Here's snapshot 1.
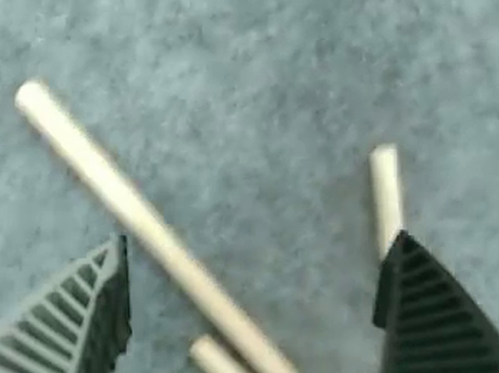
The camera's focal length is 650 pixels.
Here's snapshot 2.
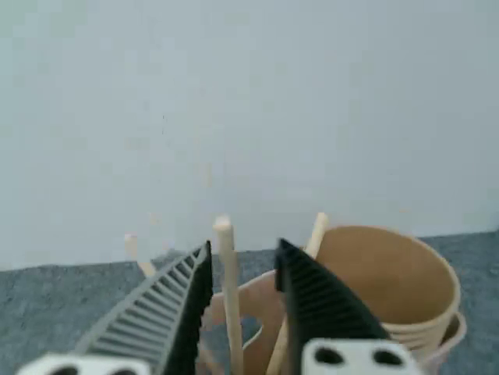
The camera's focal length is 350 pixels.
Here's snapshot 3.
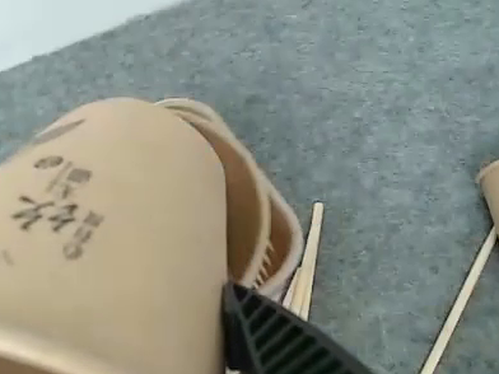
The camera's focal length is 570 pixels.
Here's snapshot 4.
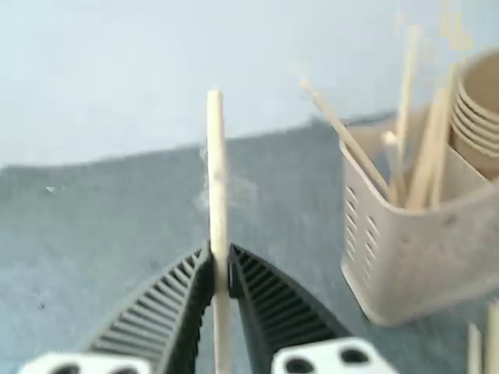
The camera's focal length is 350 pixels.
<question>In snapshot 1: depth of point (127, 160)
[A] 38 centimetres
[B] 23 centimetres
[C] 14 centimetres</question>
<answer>[C] 14 centimetres</answer>
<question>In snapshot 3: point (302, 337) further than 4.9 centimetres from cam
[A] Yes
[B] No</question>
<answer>[A] Yes</answer>
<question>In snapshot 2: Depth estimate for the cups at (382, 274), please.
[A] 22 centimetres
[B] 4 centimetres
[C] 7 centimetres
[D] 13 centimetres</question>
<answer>[A] 22 centimetres</answer>
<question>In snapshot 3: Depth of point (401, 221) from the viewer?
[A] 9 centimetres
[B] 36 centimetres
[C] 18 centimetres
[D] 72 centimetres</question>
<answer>[B] 36 centimetres</answer>
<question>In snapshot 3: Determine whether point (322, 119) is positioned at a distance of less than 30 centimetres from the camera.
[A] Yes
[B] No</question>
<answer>[B] No</answer>
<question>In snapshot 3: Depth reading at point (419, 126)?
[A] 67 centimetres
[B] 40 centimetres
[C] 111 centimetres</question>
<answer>[B] 40 centimetres</answer>
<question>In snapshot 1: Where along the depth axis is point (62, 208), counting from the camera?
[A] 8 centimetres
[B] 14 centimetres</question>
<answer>[B] 14 centimetres</answer>
